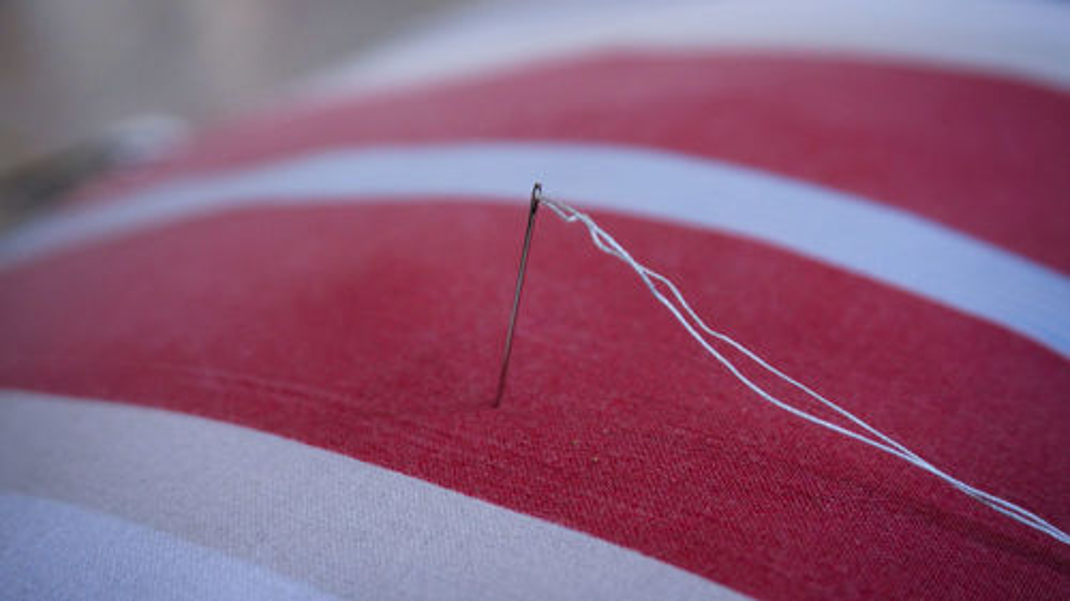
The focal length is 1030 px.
(1) What's the distance to the metal needle shaft from the camera position in m? Answer in a sentence.
Solution: The metal needle shaft appears at a camera distance of 0.137 metres.
